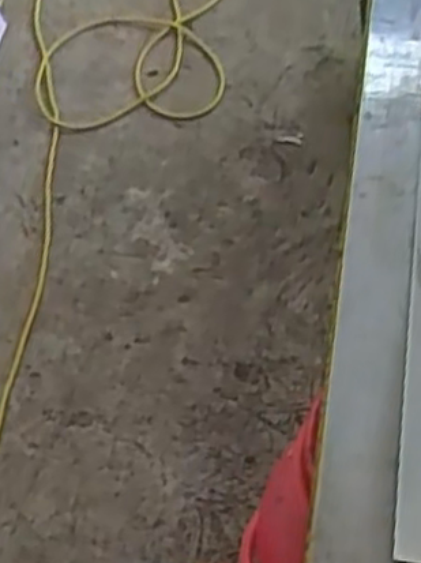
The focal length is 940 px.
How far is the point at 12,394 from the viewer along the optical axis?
1.42m

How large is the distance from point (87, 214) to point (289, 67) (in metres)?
0.47

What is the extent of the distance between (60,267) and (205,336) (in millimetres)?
260

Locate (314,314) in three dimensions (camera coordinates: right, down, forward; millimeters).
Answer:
(157, 50, 1428)

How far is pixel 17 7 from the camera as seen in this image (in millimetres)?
1935

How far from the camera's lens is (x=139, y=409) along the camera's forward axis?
1370 millimetres

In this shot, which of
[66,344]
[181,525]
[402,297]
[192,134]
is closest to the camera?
[402,297]

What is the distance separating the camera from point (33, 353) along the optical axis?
145.7cm

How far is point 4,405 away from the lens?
1.40m

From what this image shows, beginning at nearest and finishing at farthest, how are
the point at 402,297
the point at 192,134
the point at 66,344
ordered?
the point at 402,297 < the point at 66,344 < the point at 192,134

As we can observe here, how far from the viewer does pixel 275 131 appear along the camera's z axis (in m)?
1.65

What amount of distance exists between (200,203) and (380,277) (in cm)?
104.3

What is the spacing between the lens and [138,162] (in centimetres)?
166.7

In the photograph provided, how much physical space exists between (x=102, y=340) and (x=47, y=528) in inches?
11.99

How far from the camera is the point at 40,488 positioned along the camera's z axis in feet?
4.36

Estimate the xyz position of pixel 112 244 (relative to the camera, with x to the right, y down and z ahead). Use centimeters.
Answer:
(-15.7, -5.6, 156.2)

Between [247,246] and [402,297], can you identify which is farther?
[247,246]

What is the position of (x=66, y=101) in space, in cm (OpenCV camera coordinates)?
(-24.6, -30.5, 171.3)

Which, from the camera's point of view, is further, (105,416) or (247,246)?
(247,246)

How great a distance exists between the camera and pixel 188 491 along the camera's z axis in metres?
1.30

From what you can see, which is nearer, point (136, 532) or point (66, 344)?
point (136, 532)

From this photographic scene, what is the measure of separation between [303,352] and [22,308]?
0.44m

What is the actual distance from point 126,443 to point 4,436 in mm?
175
